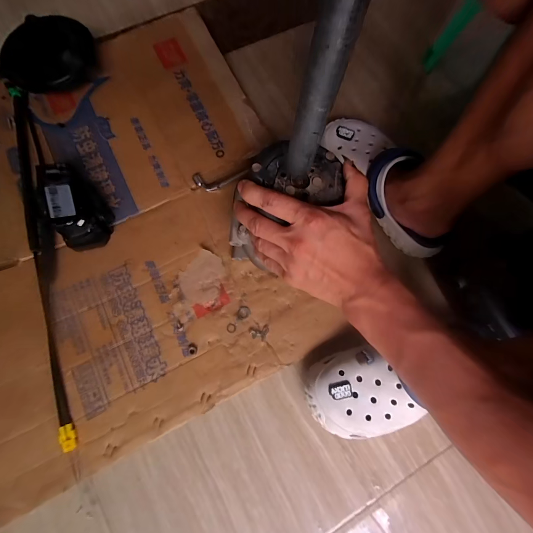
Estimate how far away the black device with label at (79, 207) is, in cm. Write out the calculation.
Endpoints: (42, 164), (101, 247)
Physical size ≈ 15.5 cm
Size in pixels = √((101 − 42)² + (247 − 164)²) = 102 px
Focal length ≈ 290 px
Depth = focal length × physical size ÷ size in pixels = 290 × 15.5 ÷ 102 = 44.1 cm
